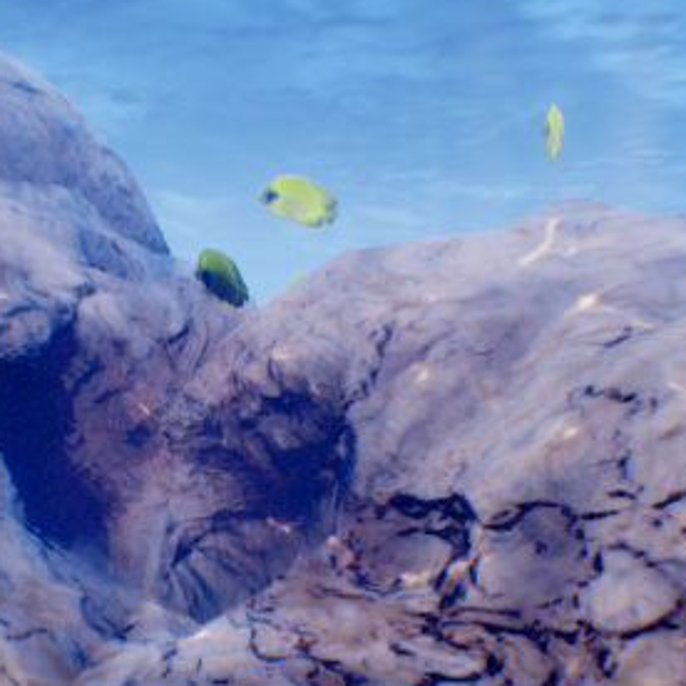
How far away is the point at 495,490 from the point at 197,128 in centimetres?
2264

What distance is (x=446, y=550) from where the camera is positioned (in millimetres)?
4043

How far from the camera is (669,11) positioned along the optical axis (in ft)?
55.1

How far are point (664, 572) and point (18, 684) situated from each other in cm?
284

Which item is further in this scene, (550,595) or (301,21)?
(301,21)

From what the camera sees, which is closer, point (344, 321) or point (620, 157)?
point (344, 321)

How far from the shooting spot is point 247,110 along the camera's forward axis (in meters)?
23.0

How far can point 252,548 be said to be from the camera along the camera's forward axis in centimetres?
544

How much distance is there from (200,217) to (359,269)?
34.4m

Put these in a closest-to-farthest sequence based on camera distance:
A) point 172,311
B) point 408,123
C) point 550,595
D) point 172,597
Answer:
point 550,595 < point 172,597 < point 172,311 < point 408,123

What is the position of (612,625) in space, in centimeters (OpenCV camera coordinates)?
(104, 114, 327)

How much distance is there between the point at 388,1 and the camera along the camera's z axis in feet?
54.0

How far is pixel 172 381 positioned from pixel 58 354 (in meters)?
0.86

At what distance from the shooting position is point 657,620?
3198mm

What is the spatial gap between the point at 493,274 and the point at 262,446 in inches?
73.1

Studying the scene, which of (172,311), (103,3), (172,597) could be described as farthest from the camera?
(103,3)

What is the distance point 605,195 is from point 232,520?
27972mm

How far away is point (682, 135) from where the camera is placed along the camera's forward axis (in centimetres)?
2400

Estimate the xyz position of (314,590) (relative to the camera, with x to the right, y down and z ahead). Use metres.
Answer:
(-0.16, 1.28, 3.99)

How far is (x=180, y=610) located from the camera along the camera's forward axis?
5.03m

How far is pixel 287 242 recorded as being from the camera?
44696 millimetres

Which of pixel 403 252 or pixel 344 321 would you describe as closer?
pixel 344 321

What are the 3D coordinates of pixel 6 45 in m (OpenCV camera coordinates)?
(-8.15, -7.02, 18.87)
